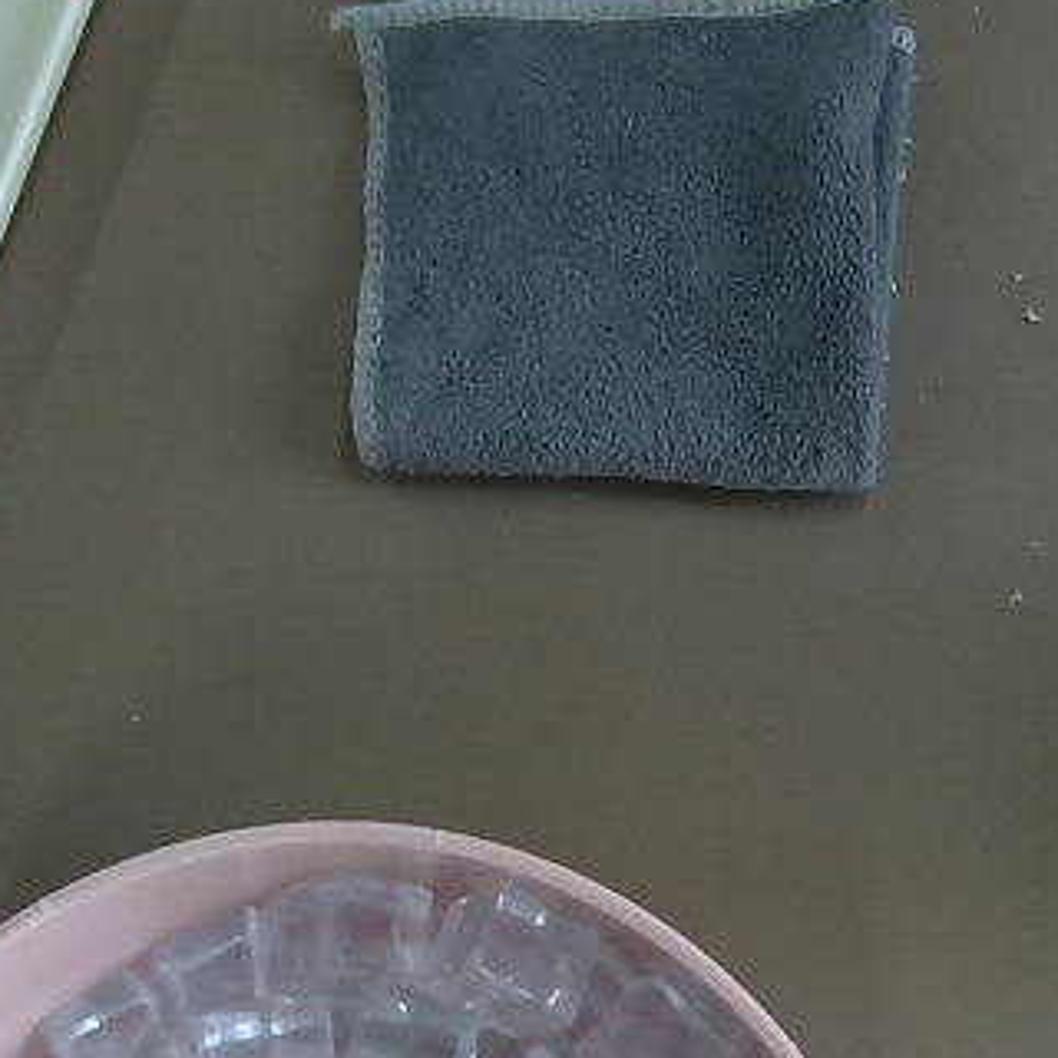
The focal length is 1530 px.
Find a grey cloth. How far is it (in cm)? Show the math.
Position in the image: (636, 176)
Endpoints: (369, 203), (895, 227)
Apparent size = √((895 - 369)² + (227 - 203)²) = 527 px
True size ≈ 12.5 cm
Depth = focal length × true size / apparent size = 1530 × 12.5 / 527 = 36.3 cm
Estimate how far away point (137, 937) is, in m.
0.28
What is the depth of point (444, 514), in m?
0.36
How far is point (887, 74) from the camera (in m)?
0.37
